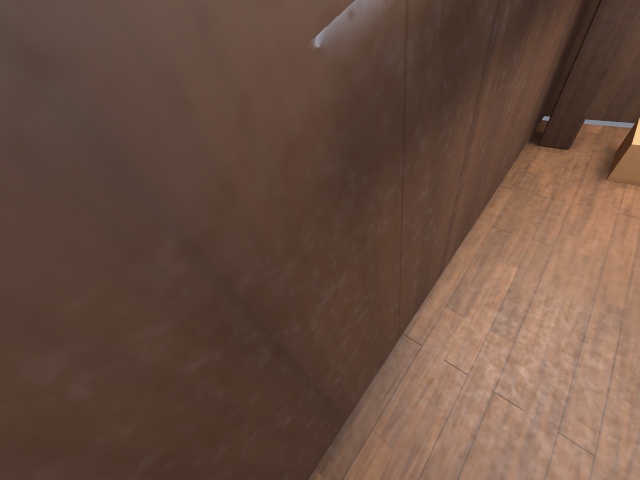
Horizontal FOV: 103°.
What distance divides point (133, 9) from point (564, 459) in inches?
75.31

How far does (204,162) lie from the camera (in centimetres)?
30.8

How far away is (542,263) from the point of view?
173.4 centimetres

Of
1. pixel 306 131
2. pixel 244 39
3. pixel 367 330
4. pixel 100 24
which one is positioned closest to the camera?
pixel 100 24

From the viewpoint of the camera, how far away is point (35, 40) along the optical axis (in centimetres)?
18.6

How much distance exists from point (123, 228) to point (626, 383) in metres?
2.082

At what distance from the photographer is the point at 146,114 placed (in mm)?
249

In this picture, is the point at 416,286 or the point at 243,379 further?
the point at 416,286

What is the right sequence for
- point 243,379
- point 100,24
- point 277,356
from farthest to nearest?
point 277,356 > point 243,379 > point 100,24

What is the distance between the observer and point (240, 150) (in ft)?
1.102

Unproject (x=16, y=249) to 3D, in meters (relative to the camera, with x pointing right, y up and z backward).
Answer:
(-0.262, -0.008, -0.219)

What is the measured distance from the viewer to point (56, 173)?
219mm

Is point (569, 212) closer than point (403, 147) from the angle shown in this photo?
No

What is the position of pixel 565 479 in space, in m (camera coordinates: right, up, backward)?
(1.039, -1.013, -1.073)

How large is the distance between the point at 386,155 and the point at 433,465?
1.430 m

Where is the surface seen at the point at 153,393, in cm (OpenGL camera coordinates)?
(-25.0, -23.0, -38.0)

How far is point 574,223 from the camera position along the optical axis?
1889 millimetres

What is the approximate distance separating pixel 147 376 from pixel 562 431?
1.731 m

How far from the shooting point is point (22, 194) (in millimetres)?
209

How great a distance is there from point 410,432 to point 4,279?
1596mm

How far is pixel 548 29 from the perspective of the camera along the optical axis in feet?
4.599

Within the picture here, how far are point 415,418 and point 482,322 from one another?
0.700 m

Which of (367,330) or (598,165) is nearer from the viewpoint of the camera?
(367,330)
